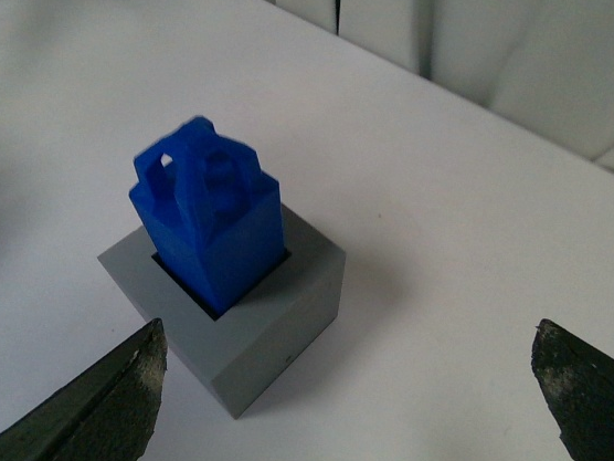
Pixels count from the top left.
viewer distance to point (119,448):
7.9cm.
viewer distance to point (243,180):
17.7cm.
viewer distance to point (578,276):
32.0cm.
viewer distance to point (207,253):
17.2cm.
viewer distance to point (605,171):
38.3cm.
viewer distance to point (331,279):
23.3cm.
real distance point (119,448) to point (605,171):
43.4cm.
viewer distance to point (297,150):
39.6cm.
